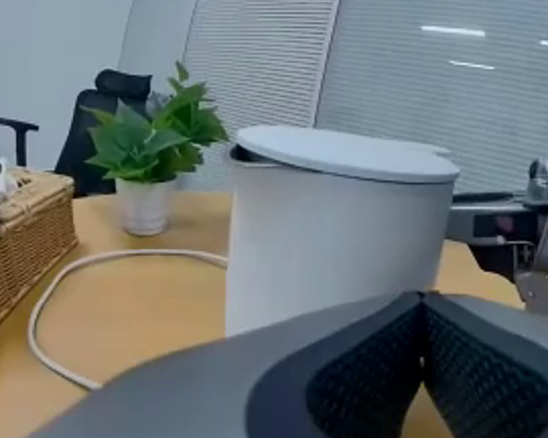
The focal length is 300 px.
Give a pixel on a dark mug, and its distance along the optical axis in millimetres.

There isn't a dark mug in this view.

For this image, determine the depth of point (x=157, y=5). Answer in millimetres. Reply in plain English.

Its depth is about 2119 millimetres.

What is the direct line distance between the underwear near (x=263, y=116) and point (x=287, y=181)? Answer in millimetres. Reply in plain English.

I don't see any underwear in this image.

